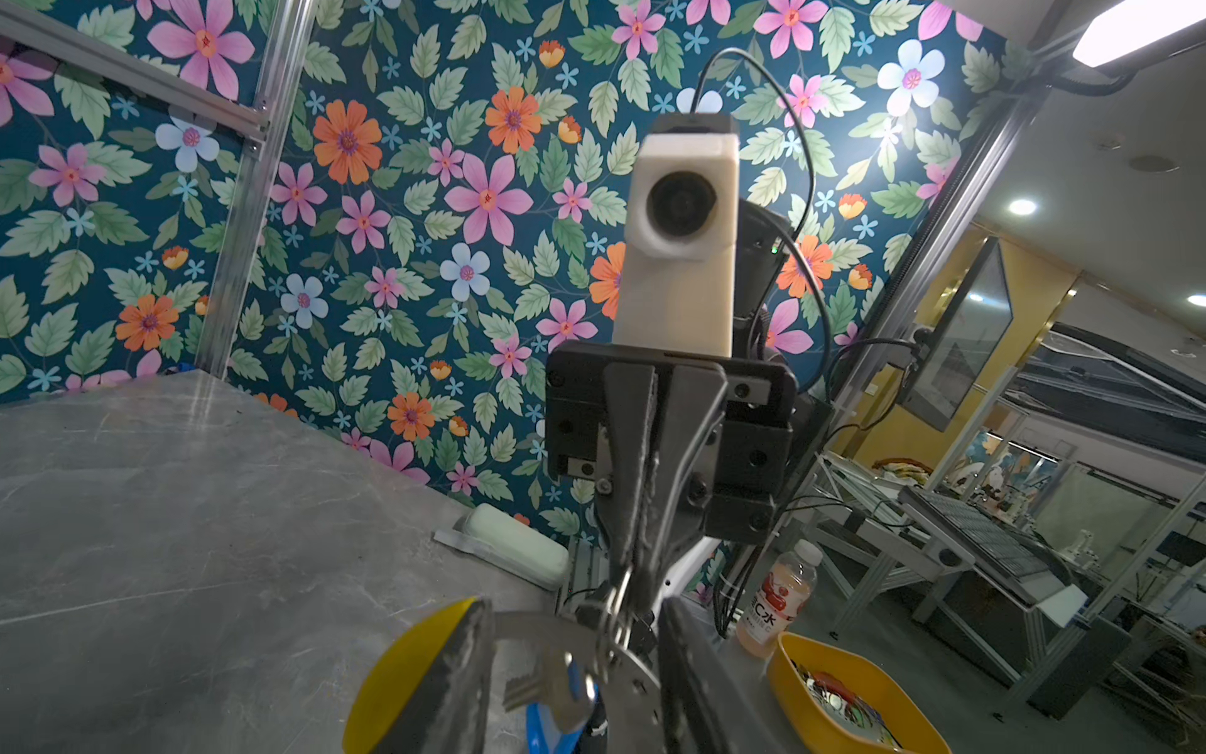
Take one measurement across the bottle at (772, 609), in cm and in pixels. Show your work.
Actual span ≈ 20.2 cm
Opposite edges: (747, 650), (814, 544)
Span in pixels = √((814 − 747)² + (650 − 544)²) = 125 px
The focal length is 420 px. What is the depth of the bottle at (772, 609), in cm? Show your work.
Depth = focal length × actual span ÷ span in pixels = 420 × 20.2 ÷ 125 = 67.9 cm
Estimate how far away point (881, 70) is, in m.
0.591
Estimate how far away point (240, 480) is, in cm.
55.8
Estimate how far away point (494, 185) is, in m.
0.679
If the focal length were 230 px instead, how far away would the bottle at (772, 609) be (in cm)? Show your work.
Depth = focal length × actual span ÷ span in pixels = 230 × 20.2 ÷ 125 = 37.2 cm
